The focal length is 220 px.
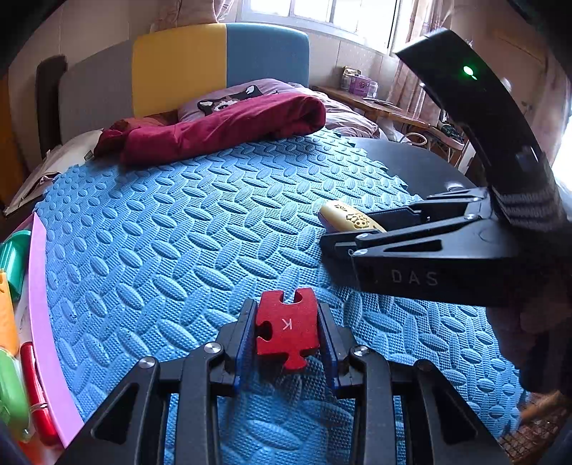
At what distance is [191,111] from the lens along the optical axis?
0.569 m

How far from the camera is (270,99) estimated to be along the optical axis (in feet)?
0.963

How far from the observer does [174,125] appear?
24.1 centimetres

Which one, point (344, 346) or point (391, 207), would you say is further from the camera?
point (391, 207)

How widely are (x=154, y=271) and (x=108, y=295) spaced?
0.138 feet

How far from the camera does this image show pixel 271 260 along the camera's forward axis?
0.156 m

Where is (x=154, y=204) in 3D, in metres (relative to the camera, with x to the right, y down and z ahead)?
(-0.125, -0.044, 0.182)

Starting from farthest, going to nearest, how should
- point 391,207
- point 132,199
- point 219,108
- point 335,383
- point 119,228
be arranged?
point 219,108 → point 391,207 → point 132,199 → point 119,228 → point 335,383

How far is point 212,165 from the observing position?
23.7cm

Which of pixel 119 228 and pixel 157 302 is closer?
pixel 157 302

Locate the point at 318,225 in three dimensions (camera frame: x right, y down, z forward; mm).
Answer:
(29, -21, 187)

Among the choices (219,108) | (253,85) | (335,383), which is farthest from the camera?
(253,85)

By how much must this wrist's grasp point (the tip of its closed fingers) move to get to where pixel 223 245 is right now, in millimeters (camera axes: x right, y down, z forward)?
(-45, -38, 29)

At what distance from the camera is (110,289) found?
119 millimetres

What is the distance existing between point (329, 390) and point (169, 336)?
0.095 m

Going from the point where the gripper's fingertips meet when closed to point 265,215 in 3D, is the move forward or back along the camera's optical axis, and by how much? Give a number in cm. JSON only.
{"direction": "forward", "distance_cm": 5.6}

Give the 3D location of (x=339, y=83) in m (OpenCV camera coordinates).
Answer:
(0.349, -1.056, 1.066)

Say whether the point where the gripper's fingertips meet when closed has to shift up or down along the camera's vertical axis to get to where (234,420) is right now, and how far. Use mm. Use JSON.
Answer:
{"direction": "down", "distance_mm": 51}

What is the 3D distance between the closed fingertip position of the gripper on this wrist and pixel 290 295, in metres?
0.010

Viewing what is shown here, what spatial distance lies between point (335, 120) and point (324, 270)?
489mm

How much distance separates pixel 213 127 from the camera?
24.8 centimetres

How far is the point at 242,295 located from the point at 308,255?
0.058 meters

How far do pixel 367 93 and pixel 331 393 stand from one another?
144.8cm

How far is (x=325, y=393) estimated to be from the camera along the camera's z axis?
99 mm

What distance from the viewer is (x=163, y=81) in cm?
54.2
